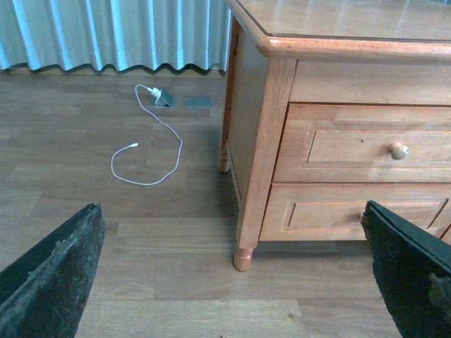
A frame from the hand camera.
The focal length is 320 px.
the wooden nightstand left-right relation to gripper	Right.
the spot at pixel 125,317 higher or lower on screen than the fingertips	Lower.
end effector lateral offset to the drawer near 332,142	Right: 20.5 cm.
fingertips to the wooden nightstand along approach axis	35.5 cm.
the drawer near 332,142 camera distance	49.5 cm.
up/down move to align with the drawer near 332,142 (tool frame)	Down: 16.4 cm.
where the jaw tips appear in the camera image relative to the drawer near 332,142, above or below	Below.
